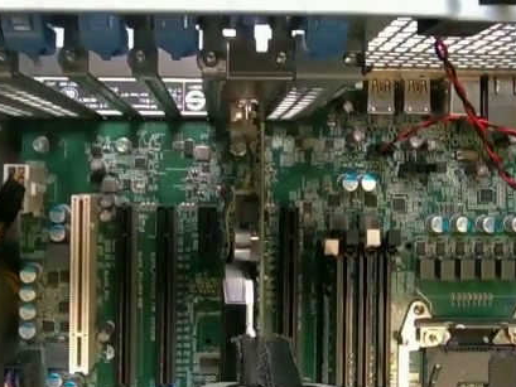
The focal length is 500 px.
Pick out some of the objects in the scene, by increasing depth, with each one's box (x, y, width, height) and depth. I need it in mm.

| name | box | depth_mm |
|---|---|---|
| blue plastic clip | [78, 14, 49, 47] | 133 |
| blue plastic clip | [1, 14, 56, 44] | 133 |
| blue plastic clip | [154, 15, 44, 44] | 134 |
| blue plastic clip | [304, 18, 45, 40] | 134 |
| black memory slot | [155, 205, 23, 182] | 249 |
| black memory slot | [276, 205, 23, 148] | 249 |
| black memory slot | [197, 204, 25, 61] | 250 |
| black memory slot | [315, 242, 14, 141] | 251 |

